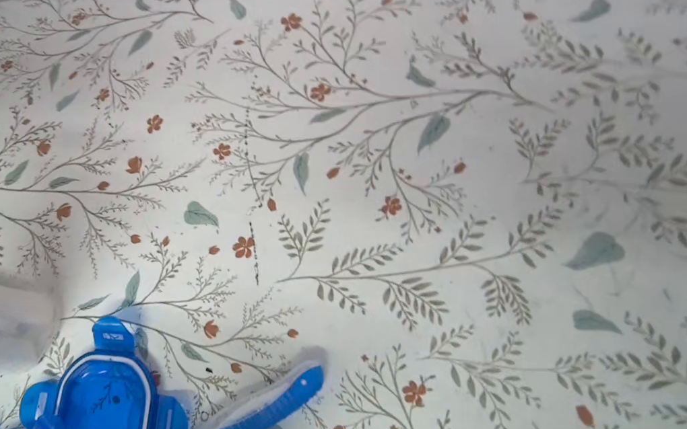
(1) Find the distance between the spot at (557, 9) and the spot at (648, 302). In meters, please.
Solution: 0.207 m
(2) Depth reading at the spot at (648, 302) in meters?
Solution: 0.311 m
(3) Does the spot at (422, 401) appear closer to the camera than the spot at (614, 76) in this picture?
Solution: yes
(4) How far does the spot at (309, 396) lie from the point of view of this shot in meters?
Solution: 0.287 m
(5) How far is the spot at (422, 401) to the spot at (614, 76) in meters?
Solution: 0.247 m
